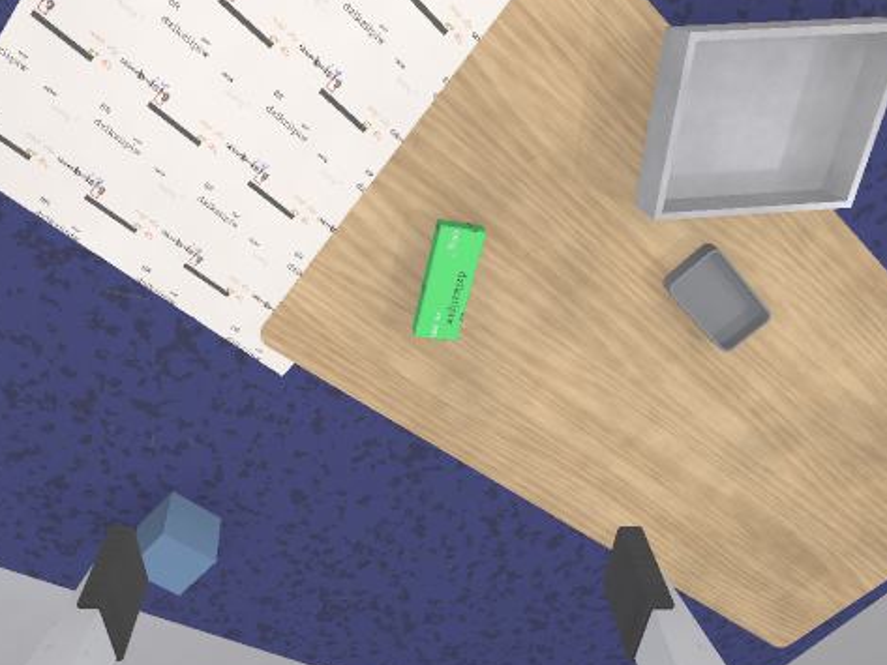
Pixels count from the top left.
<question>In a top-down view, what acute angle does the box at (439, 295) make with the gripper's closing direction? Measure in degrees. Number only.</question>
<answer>80</answer>
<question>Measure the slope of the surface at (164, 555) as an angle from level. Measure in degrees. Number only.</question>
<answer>0</answer>
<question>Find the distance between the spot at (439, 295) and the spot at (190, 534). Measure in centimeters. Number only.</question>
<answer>22.3</answer>
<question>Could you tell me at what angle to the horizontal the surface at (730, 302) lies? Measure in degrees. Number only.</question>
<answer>0</answer>
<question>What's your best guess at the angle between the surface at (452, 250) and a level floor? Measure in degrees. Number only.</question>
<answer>0</answer>
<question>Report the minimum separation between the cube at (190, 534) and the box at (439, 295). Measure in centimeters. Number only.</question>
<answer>19.3</answer>
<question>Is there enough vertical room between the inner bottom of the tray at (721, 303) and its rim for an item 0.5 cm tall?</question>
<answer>Yes.</answer>
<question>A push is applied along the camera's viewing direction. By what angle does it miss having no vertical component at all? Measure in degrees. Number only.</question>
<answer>60</answer>
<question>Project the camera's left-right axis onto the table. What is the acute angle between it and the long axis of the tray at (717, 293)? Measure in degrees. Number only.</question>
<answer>46</answer>
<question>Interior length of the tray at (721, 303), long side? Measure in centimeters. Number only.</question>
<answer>6.7</answer>
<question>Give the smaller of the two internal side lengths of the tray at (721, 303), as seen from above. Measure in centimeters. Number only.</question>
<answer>3.3</answer>
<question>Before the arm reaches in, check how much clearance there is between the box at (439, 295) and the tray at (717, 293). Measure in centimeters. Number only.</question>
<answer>12.0</answer>
